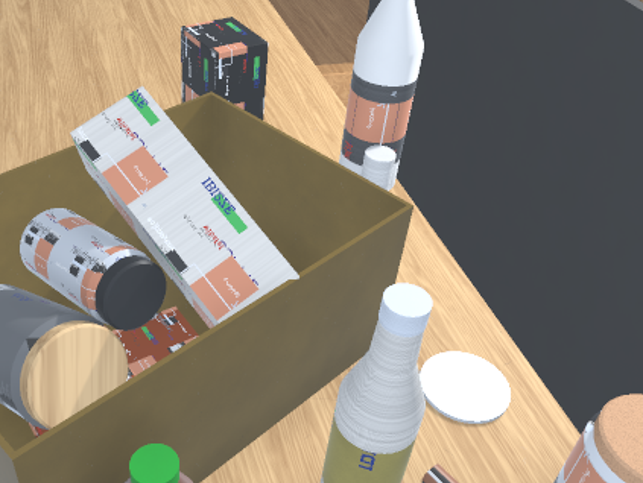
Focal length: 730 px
**Let me check the distance from the spot at pixel (437, 365) to the jar located at (93, 269). No need to be exact. Reply in plain English.**
The Euclidean distance from the spot at pixel (437, 365) to the jar located at (93, 269) measures 355 millimetres.

**Pick the nearer of the bottle located at (376, 419) and the spot at pixel (338, 146). Reply in plain English.**
Of the bottle located at (376, 419) and the spot at pixel (338, 146), the camera is closer to the bottle located at (376, 419).

**Estimate depth: the jar located at (93, 269). No need to be exact. Reply in plain English.**
By my estimate, the jar located at (93, 269) is 520 millimetres from the camera.

